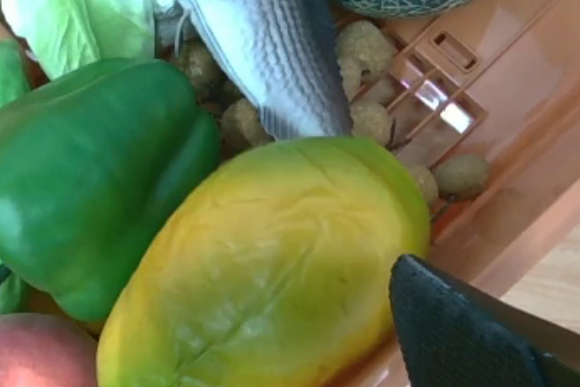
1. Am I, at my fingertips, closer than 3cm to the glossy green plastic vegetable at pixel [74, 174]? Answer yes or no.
no
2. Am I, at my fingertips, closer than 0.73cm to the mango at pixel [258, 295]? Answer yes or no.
no
